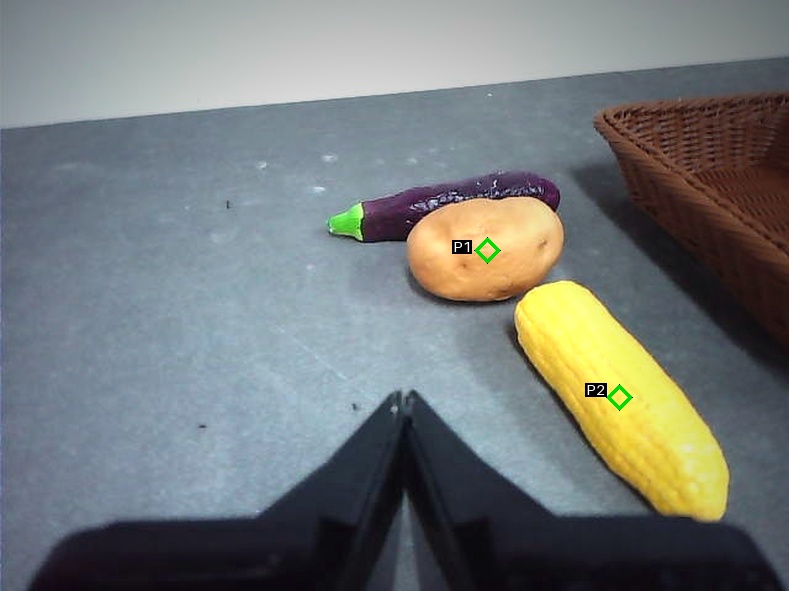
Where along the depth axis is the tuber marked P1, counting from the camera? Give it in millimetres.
311

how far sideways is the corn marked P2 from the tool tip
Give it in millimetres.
89 right

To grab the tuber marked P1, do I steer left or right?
right

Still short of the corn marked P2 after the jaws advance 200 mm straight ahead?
No

